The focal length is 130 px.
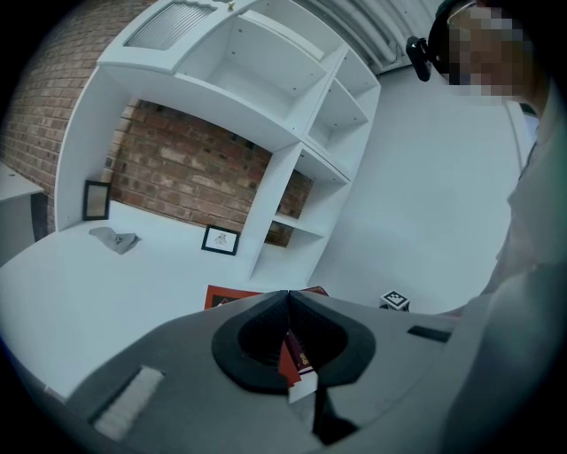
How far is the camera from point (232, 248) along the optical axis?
0.588 meters

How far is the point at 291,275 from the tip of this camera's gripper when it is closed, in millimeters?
552

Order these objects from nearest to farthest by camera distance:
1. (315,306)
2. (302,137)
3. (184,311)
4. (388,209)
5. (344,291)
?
(315,306)
(184,311)
(302,137)
(388,209)
(344,291)

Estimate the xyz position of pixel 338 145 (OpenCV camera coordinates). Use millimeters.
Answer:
(275, -418, 613)

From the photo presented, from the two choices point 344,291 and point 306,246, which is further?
point 344,291

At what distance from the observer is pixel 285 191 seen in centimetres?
74.7

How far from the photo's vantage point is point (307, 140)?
38.3 cm

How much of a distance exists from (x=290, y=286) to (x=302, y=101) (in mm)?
769

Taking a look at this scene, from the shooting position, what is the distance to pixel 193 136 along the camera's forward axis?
454mm

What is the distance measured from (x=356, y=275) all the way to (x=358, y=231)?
10.66 inches

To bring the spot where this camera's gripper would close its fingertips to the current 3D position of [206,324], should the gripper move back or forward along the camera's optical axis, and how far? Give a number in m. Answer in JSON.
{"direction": "back", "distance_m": 0.058}

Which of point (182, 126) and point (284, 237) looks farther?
point (284, 237)

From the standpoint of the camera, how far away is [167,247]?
40.7cm

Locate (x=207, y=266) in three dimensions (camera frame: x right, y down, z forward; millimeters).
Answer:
(-288, 149, 440)

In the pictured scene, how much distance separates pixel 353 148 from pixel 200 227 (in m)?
0.777

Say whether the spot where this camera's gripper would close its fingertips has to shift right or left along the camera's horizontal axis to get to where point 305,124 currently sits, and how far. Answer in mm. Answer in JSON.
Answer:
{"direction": "right", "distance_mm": 52}

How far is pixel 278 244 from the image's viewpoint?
82.8 centimetres

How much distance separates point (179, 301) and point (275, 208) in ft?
1.209

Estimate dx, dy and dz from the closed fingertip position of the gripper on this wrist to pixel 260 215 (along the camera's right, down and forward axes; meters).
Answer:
(-0.102, -0.089, 0.367)

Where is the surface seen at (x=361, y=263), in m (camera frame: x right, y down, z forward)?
(0.449, 0.228, 0.729)

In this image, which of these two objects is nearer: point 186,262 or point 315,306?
point 315,306

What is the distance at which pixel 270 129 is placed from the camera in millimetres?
368

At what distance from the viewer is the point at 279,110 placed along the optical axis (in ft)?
1.678

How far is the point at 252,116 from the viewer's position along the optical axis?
317 millimetres

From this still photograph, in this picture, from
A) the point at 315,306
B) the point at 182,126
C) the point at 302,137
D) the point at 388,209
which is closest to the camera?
the point at 315,306

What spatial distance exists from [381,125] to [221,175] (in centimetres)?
118.1

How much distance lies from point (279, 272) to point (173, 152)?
2.386 ft
